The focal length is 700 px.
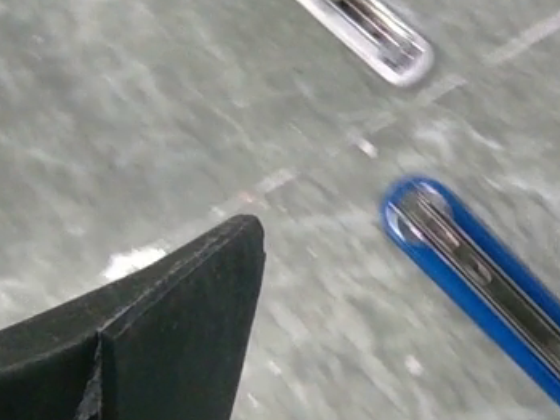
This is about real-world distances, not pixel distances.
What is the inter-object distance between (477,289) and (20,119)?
0.893 feet

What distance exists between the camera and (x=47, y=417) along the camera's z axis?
0.257 feet

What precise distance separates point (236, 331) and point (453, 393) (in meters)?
0.22

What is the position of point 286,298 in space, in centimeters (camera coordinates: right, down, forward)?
(0.5, 4.4, 36.1)

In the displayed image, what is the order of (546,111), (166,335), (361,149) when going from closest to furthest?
(166,335), (546,111), (361,149)

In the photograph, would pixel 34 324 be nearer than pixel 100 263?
Yes

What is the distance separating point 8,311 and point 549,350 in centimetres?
27.7

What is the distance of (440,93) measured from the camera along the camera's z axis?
0.36 metres

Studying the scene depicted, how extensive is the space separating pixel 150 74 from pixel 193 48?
0.092ft

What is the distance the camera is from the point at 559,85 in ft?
1.11

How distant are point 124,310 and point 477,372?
261 mm

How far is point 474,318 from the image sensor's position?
32.7 centimetres

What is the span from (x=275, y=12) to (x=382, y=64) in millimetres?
72

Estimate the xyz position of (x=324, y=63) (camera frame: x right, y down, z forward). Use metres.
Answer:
(0.025, -0.080, 0.379)

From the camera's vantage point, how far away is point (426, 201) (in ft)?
1.14

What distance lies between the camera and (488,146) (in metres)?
0.34

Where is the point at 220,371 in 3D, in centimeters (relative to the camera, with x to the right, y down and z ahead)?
(-1.0, 2.8, 13.2)

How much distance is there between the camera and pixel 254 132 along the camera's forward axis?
384mm

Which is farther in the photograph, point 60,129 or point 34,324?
point 60,129

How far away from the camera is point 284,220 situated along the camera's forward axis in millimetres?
370

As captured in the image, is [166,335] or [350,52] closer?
[166,335]

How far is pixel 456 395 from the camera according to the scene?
327 millimetres

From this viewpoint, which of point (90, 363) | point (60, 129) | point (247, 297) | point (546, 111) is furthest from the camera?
point (60, 129)
